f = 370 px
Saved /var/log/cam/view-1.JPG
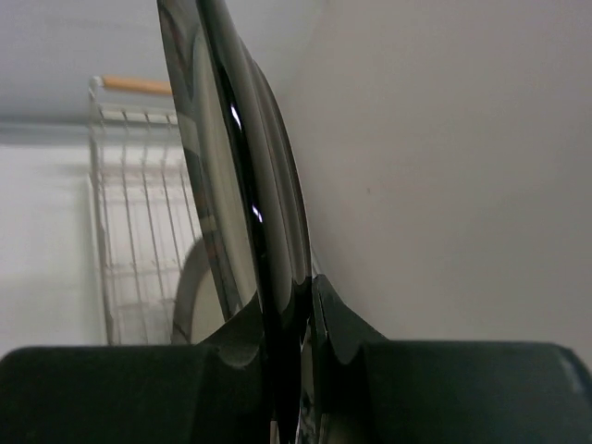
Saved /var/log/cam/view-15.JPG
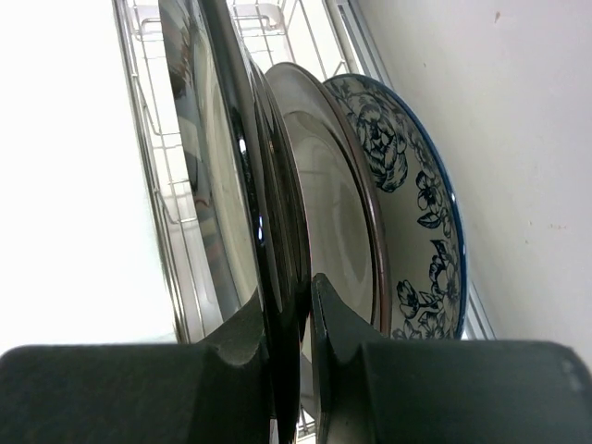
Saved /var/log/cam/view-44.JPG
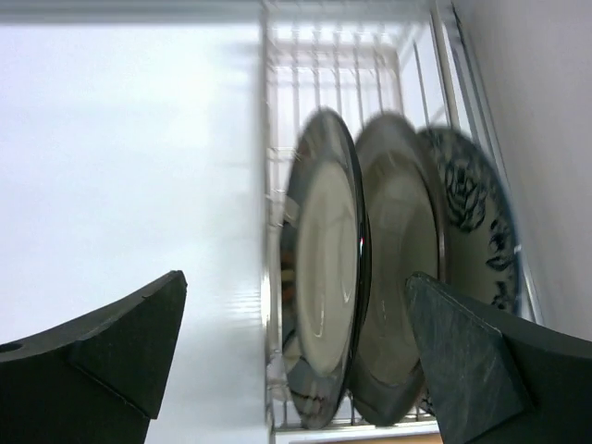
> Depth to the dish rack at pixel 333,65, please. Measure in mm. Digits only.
479
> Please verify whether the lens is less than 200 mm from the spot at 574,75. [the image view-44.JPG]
nope
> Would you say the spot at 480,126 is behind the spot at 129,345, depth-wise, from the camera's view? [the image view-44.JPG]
yep
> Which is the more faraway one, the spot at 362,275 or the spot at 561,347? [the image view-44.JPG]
spot at 362,275
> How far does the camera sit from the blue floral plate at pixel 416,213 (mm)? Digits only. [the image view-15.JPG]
205
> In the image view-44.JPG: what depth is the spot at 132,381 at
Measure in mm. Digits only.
100
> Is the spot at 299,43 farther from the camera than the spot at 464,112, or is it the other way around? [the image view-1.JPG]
spot at 299,43
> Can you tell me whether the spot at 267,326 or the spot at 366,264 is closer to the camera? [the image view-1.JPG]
spot at 267,326
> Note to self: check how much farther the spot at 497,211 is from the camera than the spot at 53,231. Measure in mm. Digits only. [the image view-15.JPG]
83
